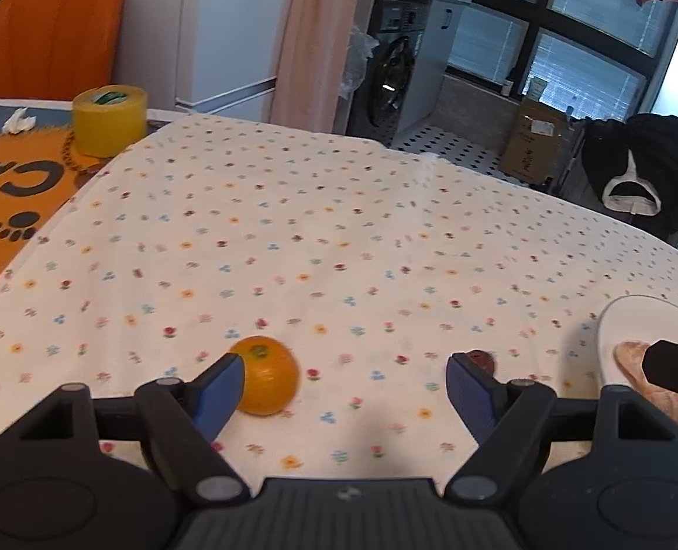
Operator: Which sits closer to the camera, point [93, 325] or point [337, 225], in this frame?
Robot: point [93, 325]
Operator: Work out which of point [657, 21] and point [392, 549] is closer to the camera.
Robot: point [392, 549]
Operator: What depth does the camera see point [664, 26] at in centimeters?
Robot: 170.6 centimetres
Operator: Between point [674, 241] and point [424, 176], what's closest to the camera?
Robot: point [424, 176]
Operator: Give the 3D distance separating point [337, 225] and point [664, 26]. Measure in centimeters.
Robot: 273.5 centimetres
